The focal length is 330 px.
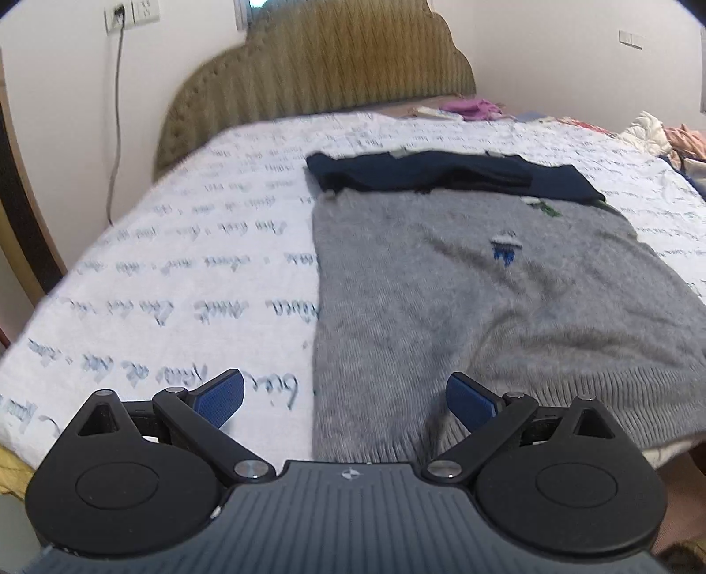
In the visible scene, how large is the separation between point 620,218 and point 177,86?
112.5cm

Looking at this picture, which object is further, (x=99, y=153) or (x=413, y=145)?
(x=99, y=153)

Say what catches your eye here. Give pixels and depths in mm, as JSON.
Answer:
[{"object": "grey knitted sweater", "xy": [463, 300], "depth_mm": 227}, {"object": "white sheet", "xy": [177, 265], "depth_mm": 287}, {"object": "olive padded headboard", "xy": [331, 66], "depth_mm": 1068}]

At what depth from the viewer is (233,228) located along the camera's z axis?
1.110 ft

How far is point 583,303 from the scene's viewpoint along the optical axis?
0.694 ft

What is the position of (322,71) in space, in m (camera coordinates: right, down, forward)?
(-0.102, -0.870, 1.050)

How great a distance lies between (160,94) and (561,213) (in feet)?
3.40

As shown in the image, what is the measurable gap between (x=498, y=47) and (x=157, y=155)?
2231 mm

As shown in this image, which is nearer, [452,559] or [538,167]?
[452,559]

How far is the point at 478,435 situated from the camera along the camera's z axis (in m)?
0.07

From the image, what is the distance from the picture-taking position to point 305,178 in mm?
453

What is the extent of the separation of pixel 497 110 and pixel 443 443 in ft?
4.26

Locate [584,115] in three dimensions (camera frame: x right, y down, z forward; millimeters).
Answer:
(1515, -1168, 1458)

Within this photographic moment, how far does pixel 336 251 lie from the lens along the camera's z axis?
0.29 meters

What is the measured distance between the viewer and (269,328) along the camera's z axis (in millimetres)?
223

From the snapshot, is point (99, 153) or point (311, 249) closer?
point (311, 249)

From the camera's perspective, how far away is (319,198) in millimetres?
366

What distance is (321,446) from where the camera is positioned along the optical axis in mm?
153
